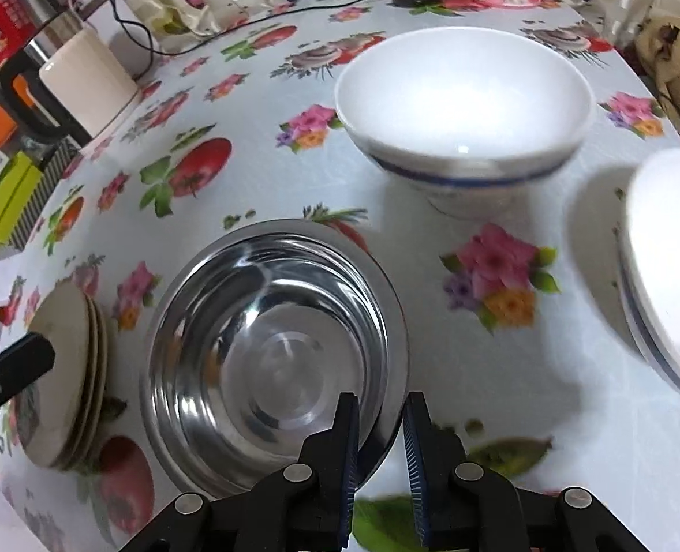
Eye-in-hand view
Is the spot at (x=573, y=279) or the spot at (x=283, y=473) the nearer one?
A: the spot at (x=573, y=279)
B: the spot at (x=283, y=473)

B: the spot at (x=283, y=473)

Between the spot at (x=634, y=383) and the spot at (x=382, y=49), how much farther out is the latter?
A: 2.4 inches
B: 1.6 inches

B: 1.6 inches

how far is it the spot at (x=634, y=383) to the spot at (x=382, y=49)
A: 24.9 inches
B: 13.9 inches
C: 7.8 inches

C: 7.8 inches

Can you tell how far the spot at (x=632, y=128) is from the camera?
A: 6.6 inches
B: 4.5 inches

A: 6.6 inches

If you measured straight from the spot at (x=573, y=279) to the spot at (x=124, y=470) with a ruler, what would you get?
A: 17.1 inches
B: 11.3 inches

B: 11.3 inches

